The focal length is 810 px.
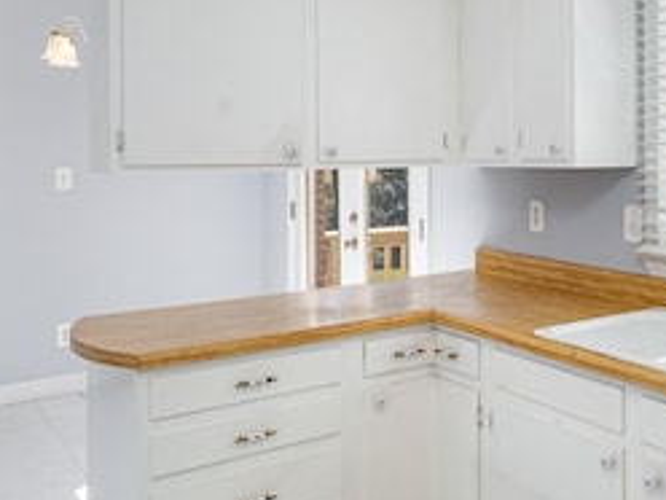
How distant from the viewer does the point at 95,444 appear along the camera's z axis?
2623mm

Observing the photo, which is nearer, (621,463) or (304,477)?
(621,463)

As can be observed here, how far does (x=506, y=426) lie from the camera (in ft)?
7.64

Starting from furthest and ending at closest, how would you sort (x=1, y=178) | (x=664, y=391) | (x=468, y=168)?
(x=1, y=178), (x=468, y=168), (x=664, y=391)

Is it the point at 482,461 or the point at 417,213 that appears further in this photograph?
the point at 417,213

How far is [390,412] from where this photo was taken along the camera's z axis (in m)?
2.62

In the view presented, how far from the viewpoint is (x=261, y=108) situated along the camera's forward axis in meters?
2.77

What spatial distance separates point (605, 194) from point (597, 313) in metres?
0.48

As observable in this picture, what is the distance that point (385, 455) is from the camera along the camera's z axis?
2629mm

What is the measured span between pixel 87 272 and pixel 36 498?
168 centimetres

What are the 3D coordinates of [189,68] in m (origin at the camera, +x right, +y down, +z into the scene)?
(-0.42, -0.57, 2.66)

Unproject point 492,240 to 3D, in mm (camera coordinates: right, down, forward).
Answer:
(662, -36, 3319)

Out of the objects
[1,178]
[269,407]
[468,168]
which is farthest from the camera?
[1,178]

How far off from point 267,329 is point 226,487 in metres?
0.43

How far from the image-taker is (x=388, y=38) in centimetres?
295

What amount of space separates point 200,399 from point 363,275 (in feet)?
9.03

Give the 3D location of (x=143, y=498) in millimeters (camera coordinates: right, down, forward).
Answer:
(-445, 618, 2337)

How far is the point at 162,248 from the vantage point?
538 cm

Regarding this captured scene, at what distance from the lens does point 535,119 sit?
8.77 feet

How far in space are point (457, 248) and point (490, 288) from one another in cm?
55

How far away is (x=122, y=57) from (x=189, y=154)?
342 millimetres

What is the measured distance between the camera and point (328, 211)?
5.16 meters
